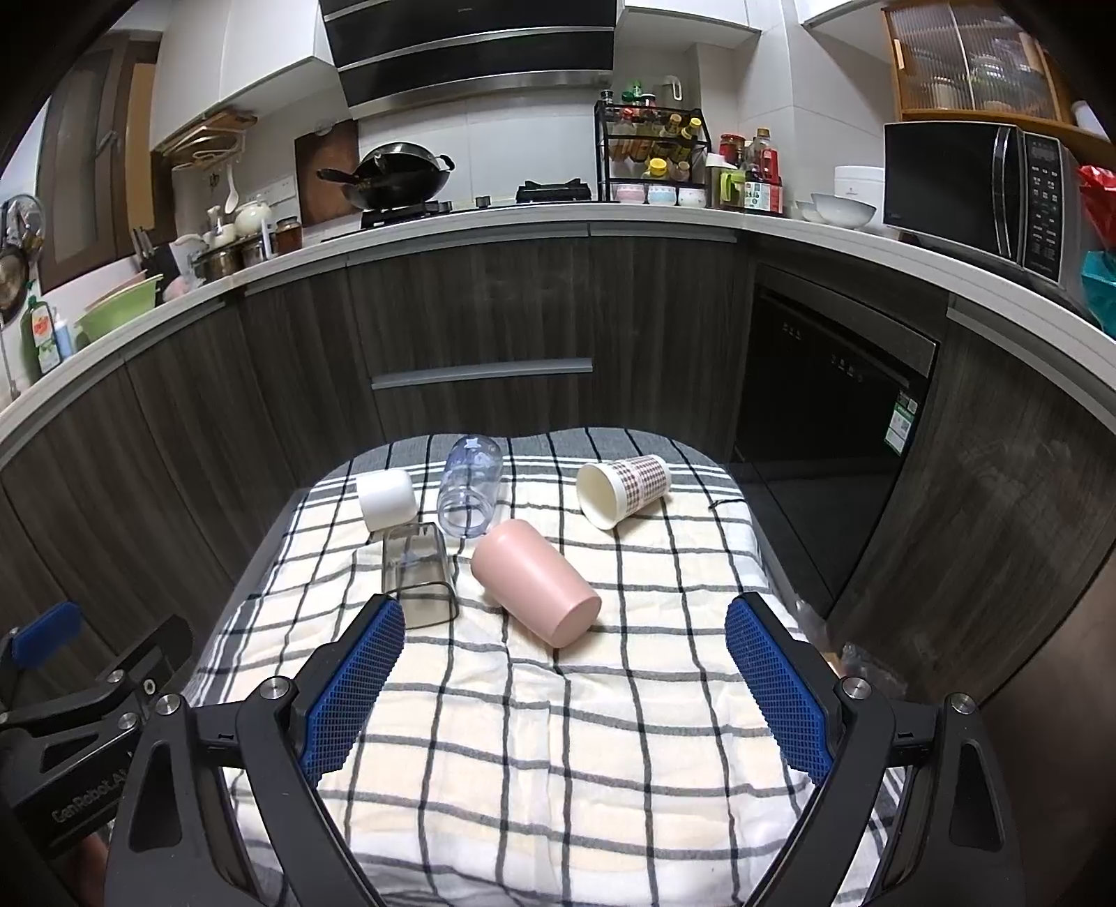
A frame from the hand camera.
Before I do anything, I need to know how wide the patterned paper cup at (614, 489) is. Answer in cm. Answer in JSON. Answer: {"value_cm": 6}
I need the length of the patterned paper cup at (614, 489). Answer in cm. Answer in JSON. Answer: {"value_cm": 11}
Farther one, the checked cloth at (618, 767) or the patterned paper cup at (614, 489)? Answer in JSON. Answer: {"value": "patterned paper cup"}
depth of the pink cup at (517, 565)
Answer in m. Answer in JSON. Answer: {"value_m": 0.36}
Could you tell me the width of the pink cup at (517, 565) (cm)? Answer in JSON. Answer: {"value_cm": 7}
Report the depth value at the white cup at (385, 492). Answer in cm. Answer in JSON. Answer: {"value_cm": 46}
